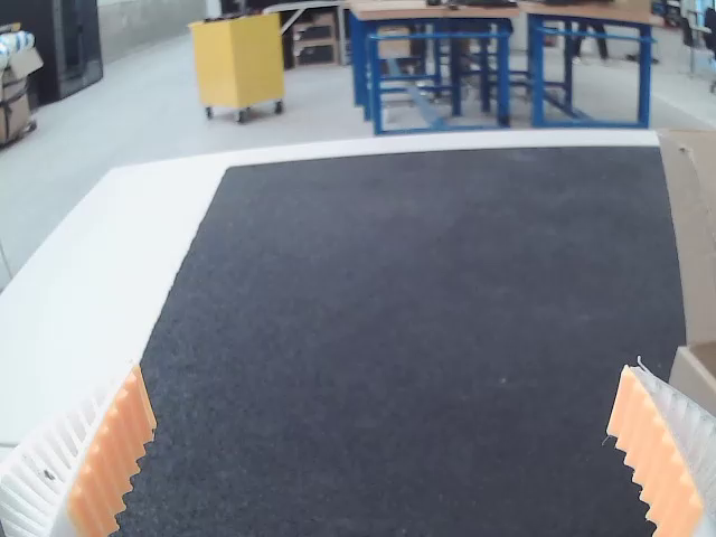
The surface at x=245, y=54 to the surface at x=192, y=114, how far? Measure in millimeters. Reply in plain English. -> Straight-line distance, the surface at x=245, y=54 to the surface at x=192, y=114: 991 millimeters.
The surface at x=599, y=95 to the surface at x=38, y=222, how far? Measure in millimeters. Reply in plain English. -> Straight-line distance, the surface at x=599, y=95 to the surface at x=38, y=222: 4182 millimeters.
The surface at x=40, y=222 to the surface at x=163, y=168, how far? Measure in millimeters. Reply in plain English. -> Straight-line distance, the surface at x=40, y=222 to the surface at x=163, y=168: 2717 millimeters.
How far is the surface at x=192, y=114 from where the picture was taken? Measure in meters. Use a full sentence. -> In camera coordinates, the surface at x=192, y=114 has a depth of 5.143 meters.
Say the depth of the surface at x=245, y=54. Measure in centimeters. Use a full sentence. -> Measured from the camera, the surface at x=245, y=54 is 443.7 centimeters away.
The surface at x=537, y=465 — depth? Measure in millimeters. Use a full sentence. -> The range from the camera to the surface at x=537, y=465 is 358 millimeters.
